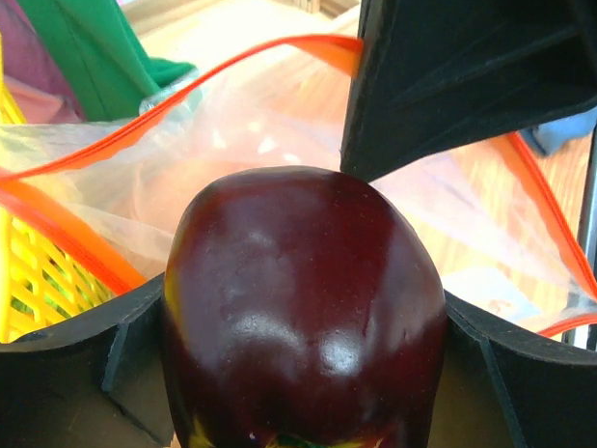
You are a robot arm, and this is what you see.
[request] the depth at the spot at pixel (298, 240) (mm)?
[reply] 83 mm
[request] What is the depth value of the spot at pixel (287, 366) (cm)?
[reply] 6.8 cm
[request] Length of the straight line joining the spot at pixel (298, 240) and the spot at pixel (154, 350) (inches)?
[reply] 1.4 in
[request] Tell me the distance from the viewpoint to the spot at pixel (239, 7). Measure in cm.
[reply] 60.2 cm
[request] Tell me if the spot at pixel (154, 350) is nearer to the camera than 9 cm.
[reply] yep
